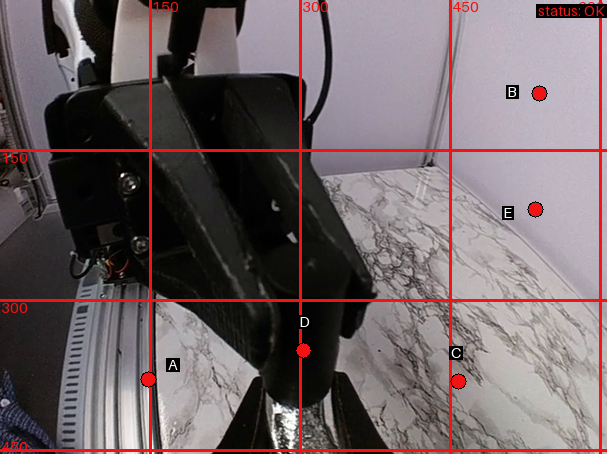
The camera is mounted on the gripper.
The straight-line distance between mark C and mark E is 44.7 centimetres.
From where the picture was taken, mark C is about 34.3 centimetres away.
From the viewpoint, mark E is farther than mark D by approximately 51.2 centimetres.
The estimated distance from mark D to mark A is 36.9 centimetres.
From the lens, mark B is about 50.6 centimetres away.
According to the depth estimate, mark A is 33.6 centimetres from the camera.
